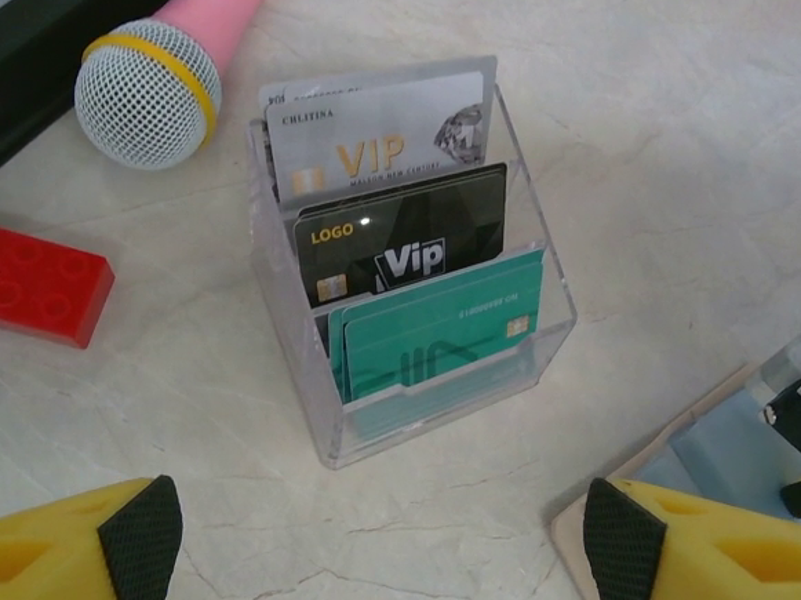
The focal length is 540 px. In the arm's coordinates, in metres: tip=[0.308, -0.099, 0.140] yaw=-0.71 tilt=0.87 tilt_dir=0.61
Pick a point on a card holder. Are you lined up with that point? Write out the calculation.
Card holder: pixel (414, 302)
Spot straight below the gripper: (288, 515)
Offset right in the picture ≈ 0.034 m
Offset up in the picture ≈ 0.070 m
Picture right, in the arm's axes = (cos(yaw), sin(yaw)) = (cos(-0.71), sin(-0.71)) = (0.758, -0.652)
Picture up, in the arm's axes = (-sin(yaw), cos(yaw)) = (0.652, 0.758)
Move = offset right * picture right + offset up * picture up = 0.034 * (0.758, -0.652) + 0.070 * (0.652, 0.758) = (0.071, 0.031) m
Goal = tip + move = (0.308, -0.099) + (0.071, 0.031) = (0.379, -0.068) m
Length of the move = sqrt(0.071^2 + 0.031^2) = 0.077 m
Lined up (within 0.02 m)? 0.077 >= 0.02, so no
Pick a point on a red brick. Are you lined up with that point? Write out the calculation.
Red brick: pixel (21, 282)
Spot straight below the gripper: (288, 515)
Offset right in the picture ≈ -0.099 m
Offset up in the picture ≈ 0.076 m
Picture right, in the arm's axes = (cos(yaw), sin(yaw)) = (cos(-0.71), sin(-0.71)) = (0.758, -0.652)
Picture up, in the arm's axes = (-sin(yaw), cos(yaw)) = (0.652, 0.758)
Move = offset right * picture right + offset up * picture up = -0.099 * (0.758, -0.652) + 0.076 * (0.652, 0.758) = (-0.025, 0.122) m
Goal = tip + move = (0.308, -0.099) + (-0.025, 0.122) = (0.283, 0.023) m
Length of the move = sqrt((-0.025)^2 + 0.122^2) = 0.125 m
Lined up (within 0.02 m)? 0.125 >= 0.02, so no
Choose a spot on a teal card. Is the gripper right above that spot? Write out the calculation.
Teal card: pixel (441, 337)
Spot straight below the gripper: (288, 515)
Offset right in the picture ≈ 0.050 m
Offset up in the picture ≈ 0.063 m
Picture right, in the arm's axes = (cos(yaw), sin(yaw)) = (cos(-0.71), sin(-0.71)) = (0.758, -0.652)
Picture up, in the arm's axes = (-sin(yaw), cos(yaw)) = (0.652, 0.758)
Move = offset right * picture right + offset up * picture up = 0.050 * (0.758, -0.652) + 0.063 * (0.652, 0.758) = (0.079, 0.015) m
Goal = tip + move = (0.308, -0.099) + (0.079, 0.015) = (0.387, -0.084) m
Length of the move = sqrt(0.079^2 + 0.015^2) = 0.080 m
Lined up (within 0.02 m)? 0.080 >= 0.02, so no
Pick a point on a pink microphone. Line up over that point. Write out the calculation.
Pink microphone: pixel (166, 75)
Spot straight below the gripper: (288, 515)
Offset right in the picture ≈ -0.059 m
Offset up in the picture ≈ 0.147 m
Picture right, in the arm's axes = (cos(yaw), sin(yaw)) = (cos(-0.71), sin(-0.71)) = (0.758, -0.652)
Picture up, in the arm's axes = (-sin(yaw), cos(yaw)) = (0.652, 0.758)
Move = offset right * picture right + offset up * picture up = -0.059 * (0.758, -0.652) + 0.147 * (0.652, 0.758) = (0.051, 0.150) m
Goal = tip + move = (0.308, -0.099) + (0.051, 0.150) = (0.359, 0.051) m
Length of the move = sqrt(0.051^2 + 0.150^2) = 0.158 m
Already lined up (within 0.02 m)? 0.158 >= 0.02, so no
